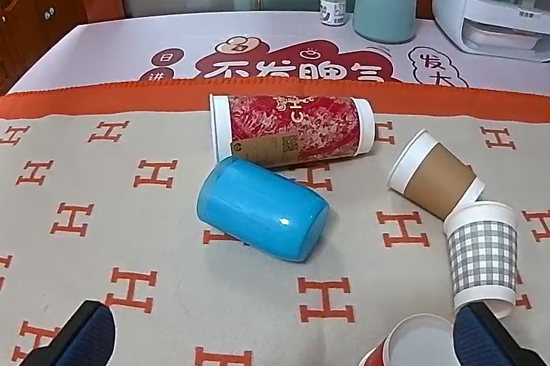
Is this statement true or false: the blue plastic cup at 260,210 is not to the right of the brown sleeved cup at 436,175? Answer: true
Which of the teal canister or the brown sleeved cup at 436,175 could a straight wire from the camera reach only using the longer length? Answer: the teal canister
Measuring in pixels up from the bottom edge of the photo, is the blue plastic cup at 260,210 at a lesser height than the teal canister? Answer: yes
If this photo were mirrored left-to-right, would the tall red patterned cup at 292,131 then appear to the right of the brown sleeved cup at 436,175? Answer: yes
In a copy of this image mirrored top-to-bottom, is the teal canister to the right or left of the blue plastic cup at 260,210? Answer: right
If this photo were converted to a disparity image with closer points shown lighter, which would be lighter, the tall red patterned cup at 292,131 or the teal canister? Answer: the tall red patterned cup
